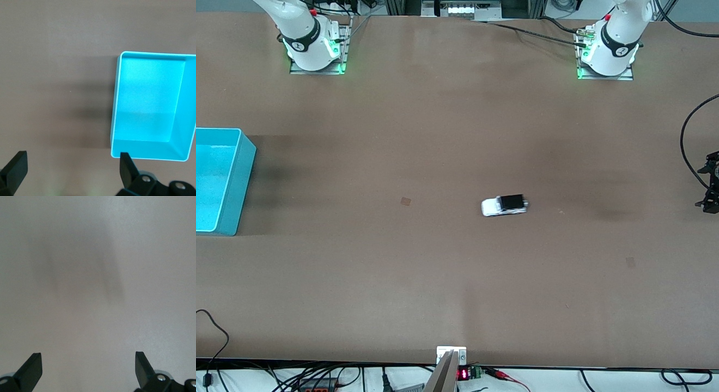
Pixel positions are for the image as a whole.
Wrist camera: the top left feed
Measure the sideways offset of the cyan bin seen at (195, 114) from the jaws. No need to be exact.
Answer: 0.33m right
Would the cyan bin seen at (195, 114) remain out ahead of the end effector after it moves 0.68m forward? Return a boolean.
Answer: false
